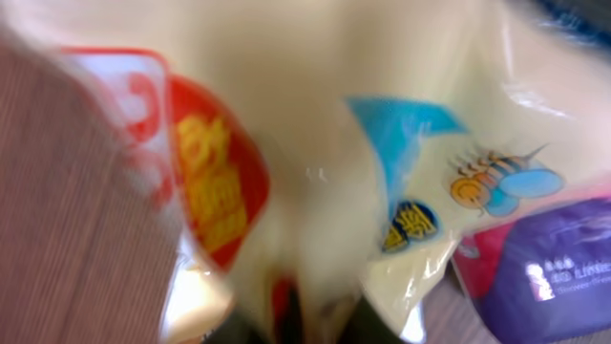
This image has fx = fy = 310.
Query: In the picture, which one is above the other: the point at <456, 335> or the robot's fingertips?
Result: the robot's fingertips
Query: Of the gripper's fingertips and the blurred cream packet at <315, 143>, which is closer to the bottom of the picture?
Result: the gripper's fingertips
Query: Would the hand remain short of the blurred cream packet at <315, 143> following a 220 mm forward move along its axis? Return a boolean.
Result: false
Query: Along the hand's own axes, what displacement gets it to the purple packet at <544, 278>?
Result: 103 mm right, 25 mm down and 28 mm forward
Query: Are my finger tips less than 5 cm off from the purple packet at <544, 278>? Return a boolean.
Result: false
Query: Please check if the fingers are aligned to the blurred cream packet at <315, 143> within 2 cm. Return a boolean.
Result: true
